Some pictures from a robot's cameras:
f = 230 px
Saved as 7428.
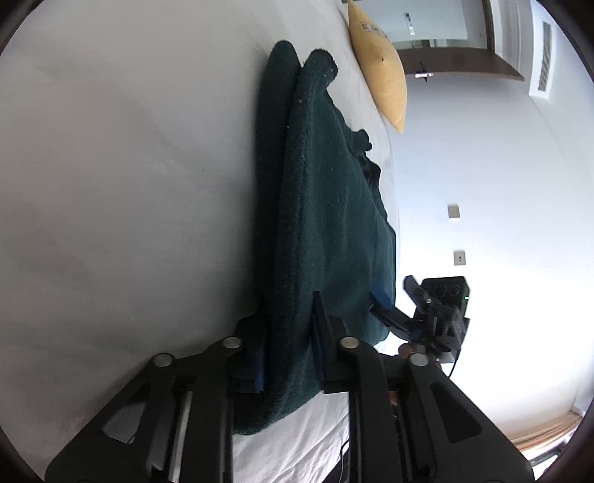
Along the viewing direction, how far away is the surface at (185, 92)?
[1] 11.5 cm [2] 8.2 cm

[2] 8.2 cm

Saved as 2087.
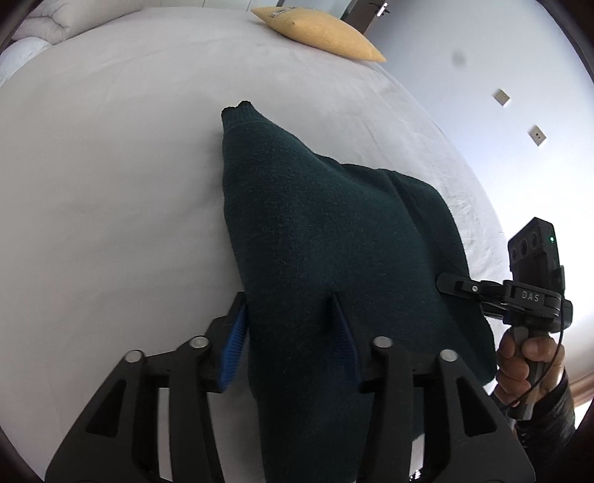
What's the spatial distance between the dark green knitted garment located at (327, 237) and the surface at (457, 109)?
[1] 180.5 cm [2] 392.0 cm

[1] 180.5 cm

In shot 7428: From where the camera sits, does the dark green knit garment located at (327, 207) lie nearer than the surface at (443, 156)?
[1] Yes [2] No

[1] Yes

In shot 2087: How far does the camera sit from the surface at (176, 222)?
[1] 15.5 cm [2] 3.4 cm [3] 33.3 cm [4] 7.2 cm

[1] 15.5 cm

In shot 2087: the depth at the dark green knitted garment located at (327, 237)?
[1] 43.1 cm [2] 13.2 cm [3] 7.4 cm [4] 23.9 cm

[2] 13.2 cm

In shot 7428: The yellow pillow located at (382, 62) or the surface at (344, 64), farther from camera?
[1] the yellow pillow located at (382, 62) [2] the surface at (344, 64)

[1] the yellow pillow located at (382, 62)

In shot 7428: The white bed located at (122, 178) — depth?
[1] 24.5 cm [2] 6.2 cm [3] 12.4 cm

[2] 6.2 cm

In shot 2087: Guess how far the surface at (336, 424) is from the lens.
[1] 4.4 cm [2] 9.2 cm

[2] 9.2 cm

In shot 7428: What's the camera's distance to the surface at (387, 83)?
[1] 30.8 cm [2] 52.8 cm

[2] 52.8 cm

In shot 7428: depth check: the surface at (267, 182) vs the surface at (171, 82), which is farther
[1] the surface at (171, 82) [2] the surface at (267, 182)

[2] the surface at (267, 182)

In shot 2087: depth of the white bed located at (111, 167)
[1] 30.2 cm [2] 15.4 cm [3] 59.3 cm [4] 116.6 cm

[2] 15.4 cm

